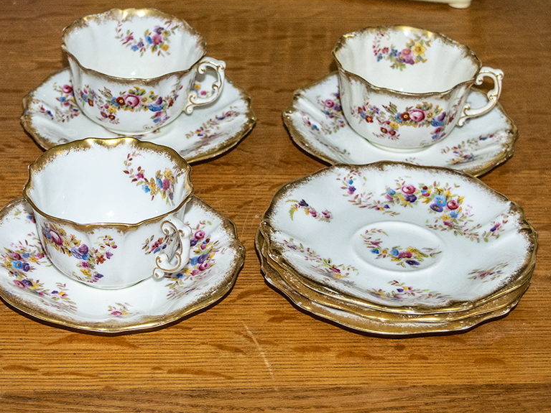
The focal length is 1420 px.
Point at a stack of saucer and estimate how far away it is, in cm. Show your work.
Location: (397, 248)
Opposite edges: (257, 237), (533, 258)
Apparent size = √((533 - 257)² + (258 - 237)²) = 277 px
True size ≈ 14.0 cm
Distance from the camera = focal length · true size / apparent size = 1420 · 14.0 / 277 = 71.8 cm
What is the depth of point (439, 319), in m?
0.673
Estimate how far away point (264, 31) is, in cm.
96.8
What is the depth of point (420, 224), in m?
0.744
